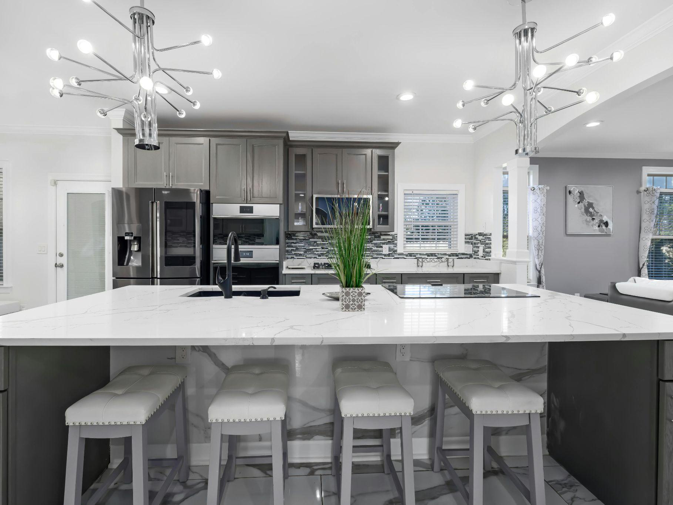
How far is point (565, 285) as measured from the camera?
19.1 ft

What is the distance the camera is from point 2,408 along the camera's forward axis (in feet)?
3.77

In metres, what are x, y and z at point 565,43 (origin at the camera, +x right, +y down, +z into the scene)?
(1.63, -1.49, 2.66)

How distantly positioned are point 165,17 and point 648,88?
3.91 meters

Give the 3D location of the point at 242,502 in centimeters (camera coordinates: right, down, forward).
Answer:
(-42, 110, 160)

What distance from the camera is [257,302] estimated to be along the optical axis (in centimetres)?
186

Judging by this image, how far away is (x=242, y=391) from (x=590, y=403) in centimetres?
160

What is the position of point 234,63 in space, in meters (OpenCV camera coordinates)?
(-0.81, -1.49, 2.84)

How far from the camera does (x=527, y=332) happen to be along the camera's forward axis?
1.26 meters

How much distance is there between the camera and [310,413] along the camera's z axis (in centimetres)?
188

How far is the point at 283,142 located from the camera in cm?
415

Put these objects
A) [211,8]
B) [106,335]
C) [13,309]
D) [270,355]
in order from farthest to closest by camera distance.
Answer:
1. [13,309]
2. [211,8]
3. [270,355]
4. [106,335]

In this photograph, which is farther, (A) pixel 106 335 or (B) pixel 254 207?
(B) pixel 254 207

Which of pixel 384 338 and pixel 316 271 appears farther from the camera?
pixel 316 271

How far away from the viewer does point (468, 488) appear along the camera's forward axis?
1581 millimetres

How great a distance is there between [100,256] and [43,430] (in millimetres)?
3593

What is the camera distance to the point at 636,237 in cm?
597

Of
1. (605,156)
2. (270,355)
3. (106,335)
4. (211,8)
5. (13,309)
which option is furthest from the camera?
(605,156)

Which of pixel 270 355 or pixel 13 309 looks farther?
pixel 13 309

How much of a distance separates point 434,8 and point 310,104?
1709 mm

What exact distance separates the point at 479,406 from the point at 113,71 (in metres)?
3.60

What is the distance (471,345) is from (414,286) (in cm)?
79

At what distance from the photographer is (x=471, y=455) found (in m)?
1.42
